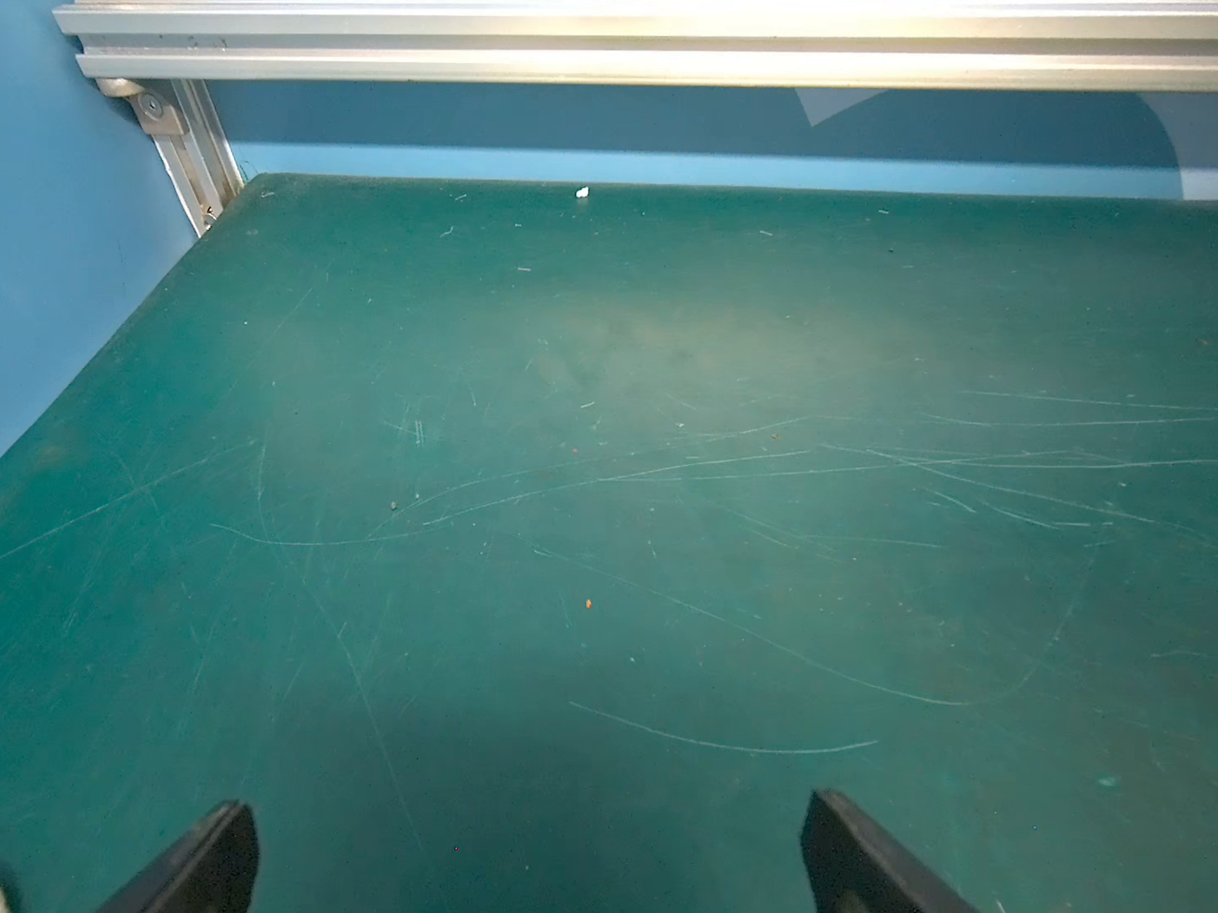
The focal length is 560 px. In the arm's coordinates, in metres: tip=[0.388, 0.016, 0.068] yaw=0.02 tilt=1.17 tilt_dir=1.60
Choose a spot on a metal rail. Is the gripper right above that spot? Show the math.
Metal rail: at (1088, 45)
Going straight down, the gripper lands at: (534, 860)
Gap right in the picture: about 0.266 m
Gap up in the picture: about 0.296 m
Picture right, in the arm's axes = (cos(yaw), sin(yaw)) = (cos(0.02), sin(0.02)) = (1.000, 0.020)
Picture up, in the arm's axes = (-sin(yaw), cos(yaw)) = (-0.020, 1.000)
Move = gap right * picture right + gap up * picture up = 0.266 * (1.000, 0.020) + 0.296 * (-0.020, 1.000) = (0.260, 0.301) m
Target = tip + move = (0.388, 0.016) + (0.260, 0.301) = (0.648, 0.317) m
Length of the move = sqrt(0.260^2 + 0.301^2) = 0.398 m
Lined up (within 0.02 m)? 0.398 >= 0.02, so no
